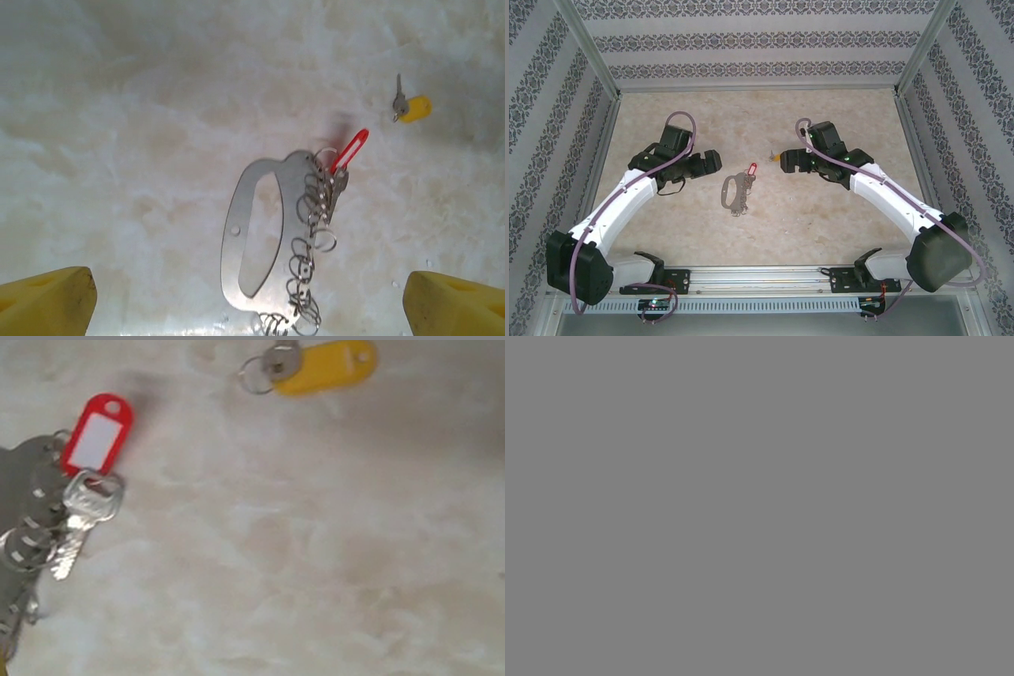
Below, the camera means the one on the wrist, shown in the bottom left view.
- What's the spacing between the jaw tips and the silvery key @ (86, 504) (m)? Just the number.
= 0.213
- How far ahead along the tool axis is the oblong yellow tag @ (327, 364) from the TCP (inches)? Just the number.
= 7.5
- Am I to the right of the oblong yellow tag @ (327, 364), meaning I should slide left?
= nope
